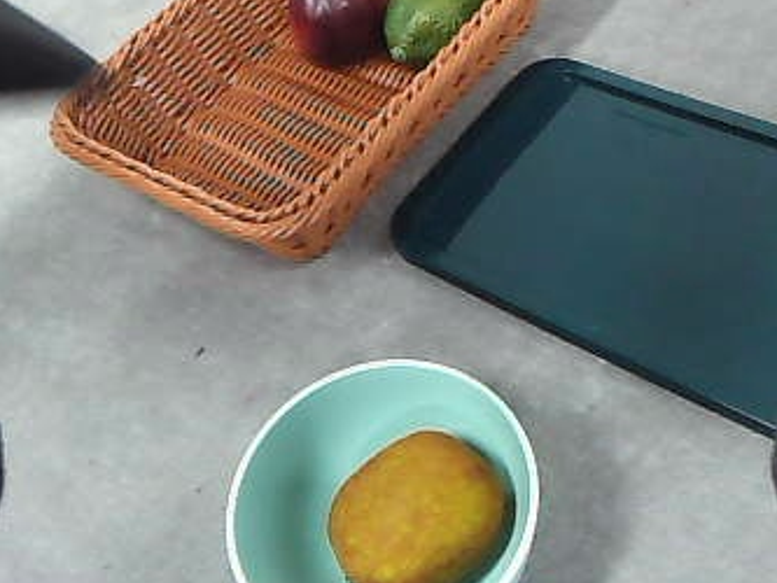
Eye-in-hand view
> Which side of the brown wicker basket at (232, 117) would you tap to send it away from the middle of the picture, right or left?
right
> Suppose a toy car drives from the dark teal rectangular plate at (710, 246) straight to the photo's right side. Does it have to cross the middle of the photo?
no
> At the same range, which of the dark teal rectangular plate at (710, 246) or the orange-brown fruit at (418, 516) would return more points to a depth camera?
the dark teal rectangular plate
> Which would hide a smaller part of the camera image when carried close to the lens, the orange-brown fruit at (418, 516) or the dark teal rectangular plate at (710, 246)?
the orange-brown fruit
